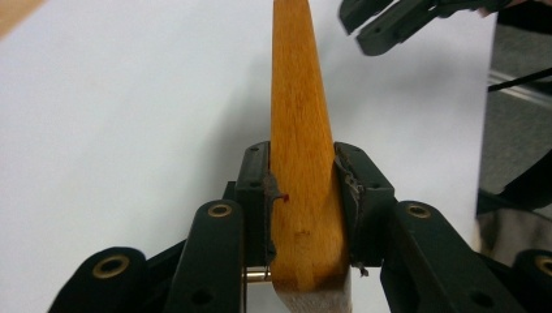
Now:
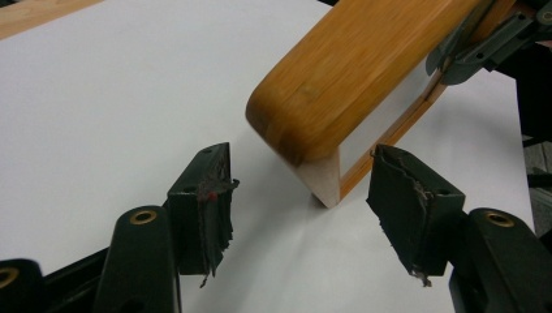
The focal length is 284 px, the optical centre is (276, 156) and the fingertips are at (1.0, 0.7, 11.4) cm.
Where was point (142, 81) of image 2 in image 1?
[90, 101]
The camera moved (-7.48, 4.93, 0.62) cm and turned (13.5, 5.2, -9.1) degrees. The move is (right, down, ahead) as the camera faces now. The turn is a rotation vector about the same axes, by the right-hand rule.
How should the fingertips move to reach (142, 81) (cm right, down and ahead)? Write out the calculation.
Same point in image 1: (90, 101)
Lens distortion: small
Without the rotation = (90, 101) rotated by (-13.5, -5.2, 9.1) degrees = (64, 135)
Parallax in x = 64 − 142 = -78 px
Pixels from centre = 64 − 276 = -212 px
Depth = (focal length × move right − pixels from centre × move ahead) / parallax = (284 × (-7.48) − (-212) × 0.62) / (-78) = (-2124.32 − (-131.44)) / (-78) = -1992.88 / (-78) = 25.5 cm
Right of the camera = (x − centre x) × depth / focal length = (142 − 276) × 25.5 / 284 = -12.0 cm
Down from the camera = (y − centre y) × depth / focal length = (81 − 156) × 25.5 / 284 = -6.7 cm
From the fingertips = (right, down, depth) − fingertips = (-12.0, -6.7, 25.5) − (1.0, 0.7, 11.4) = (-13.0, -7.4, 14.1) cm
Would the fingertips close on that exact spot? no
